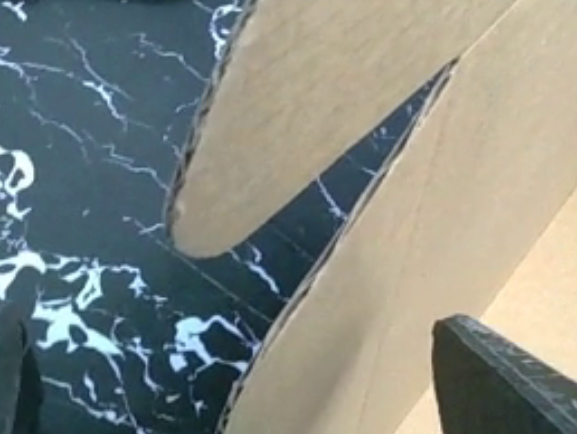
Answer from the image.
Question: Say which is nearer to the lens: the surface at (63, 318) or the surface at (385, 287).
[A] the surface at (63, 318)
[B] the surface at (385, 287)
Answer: B

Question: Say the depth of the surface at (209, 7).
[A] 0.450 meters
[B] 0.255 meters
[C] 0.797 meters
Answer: A

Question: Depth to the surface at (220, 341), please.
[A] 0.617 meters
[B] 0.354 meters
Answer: B

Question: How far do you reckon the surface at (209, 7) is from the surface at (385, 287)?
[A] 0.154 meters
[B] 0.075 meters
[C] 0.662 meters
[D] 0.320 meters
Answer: D

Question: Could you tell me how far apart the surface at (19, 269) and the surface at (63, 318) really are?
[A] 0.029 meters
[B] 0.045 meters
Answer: A

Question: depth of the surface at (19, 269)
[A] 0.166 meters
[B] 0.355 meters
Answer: B

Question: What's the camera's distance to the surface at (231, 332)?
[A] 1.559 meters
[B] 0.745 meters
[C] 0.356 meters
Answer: C

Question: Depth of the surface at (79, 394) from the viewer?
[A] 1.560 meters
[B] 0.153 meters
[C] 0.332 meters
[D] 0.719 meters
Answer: C

